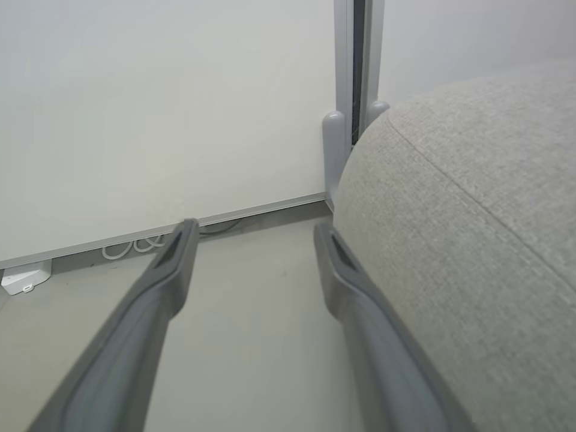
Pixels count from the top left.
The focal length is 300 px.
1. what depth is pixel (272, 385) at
408mm
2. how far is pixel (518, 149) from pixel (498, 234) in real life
55mm
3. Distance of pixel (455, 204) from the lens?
161mm
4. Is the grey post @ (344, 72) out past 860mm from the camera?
No
